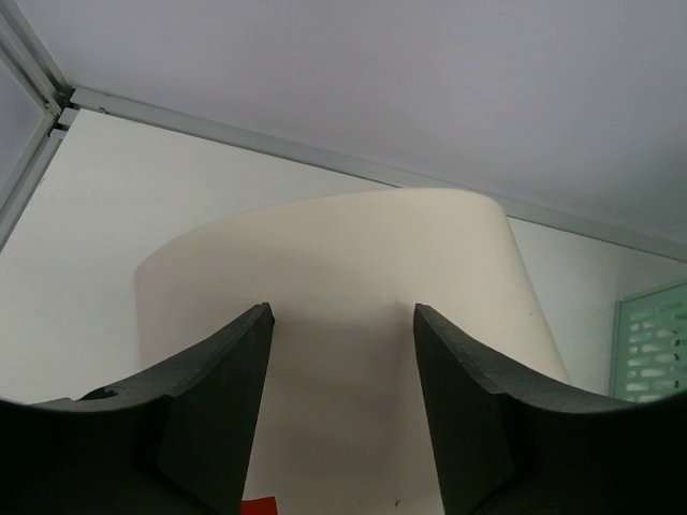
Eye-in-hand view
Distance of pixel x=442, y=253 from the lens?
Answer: 6.4 inches
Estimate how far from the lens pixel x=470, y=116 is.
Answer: 15.2 inches
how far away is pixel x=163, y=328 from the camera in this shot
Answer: 6.9 inches
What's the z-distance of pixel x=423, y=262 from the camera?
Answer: 6.2 inches
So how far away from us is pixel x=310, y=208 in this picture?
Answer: 6.2 inches
